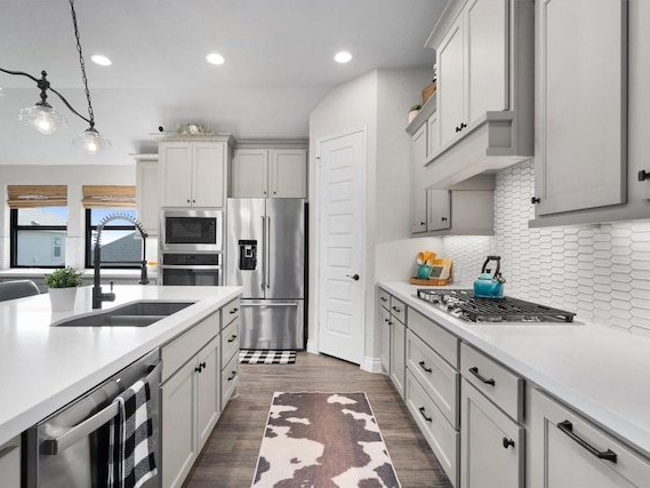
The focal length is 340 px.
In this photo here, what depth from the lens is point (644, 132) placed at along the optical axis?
0.95 m

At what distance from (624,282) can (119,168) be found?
5844 millimetres

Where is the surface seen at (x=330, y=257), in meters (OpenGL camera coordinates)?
(0.06, -0.15, -3.66)

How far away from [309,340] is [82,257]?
12.4 ft

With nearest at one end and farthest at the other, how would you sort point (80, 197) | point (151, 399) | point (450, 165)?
point (151, 399), point (450, 165), point (80, 197)

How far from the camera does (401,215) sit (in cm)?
334

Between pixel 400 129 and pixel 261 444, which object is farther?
pixel 400 129

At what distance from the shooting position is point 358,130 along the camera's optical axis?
11.3 ft

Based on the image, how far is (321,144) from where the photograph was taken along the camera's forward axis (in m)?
3.80

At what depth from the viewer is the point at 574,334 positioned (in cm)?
132

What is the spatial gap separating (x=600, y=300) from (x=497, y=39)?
1.24 meters

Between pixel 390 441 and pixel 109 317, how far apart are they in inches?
70.0

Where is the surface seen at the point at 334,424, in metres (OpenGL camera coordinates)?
(0.06, -1.21, -2.29)

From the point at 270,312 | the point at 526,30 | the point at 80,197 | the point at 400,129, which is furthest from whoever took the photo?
the point at 80,197

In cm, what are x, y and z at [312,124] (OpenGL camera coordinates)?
(-15, 139, -395)

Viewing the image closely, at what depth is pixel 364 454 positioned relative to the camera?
6.51ft

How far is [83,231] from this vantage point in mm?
5065

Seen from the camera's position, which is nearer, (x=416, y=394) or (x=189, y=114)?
(x=416, y=394)

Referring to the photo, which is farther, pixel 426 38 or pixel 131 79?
pixel 131 79

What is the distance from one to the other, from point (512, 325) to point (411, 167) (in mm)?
2148

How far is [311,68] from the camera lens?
11.1ft

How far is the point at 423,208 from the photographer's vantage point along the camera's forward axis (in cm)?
299

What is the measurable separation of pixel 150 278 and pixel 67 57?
250 cm
